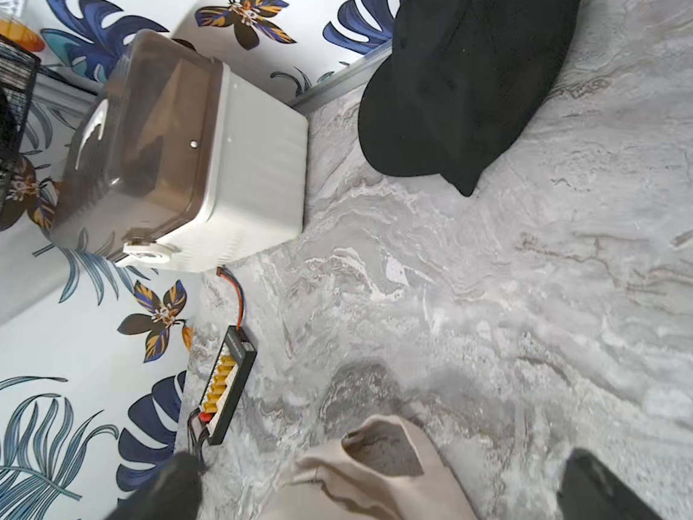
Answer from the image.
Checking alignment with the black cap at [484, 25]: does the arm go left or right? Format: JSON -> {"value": "right"}
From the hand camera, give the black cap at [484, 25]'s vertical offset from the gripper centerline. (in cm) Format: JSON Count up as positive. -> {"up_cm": 8.8}
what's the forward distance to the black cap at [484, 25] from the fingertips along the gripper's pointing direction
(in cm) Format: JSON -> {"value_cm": 25.7}
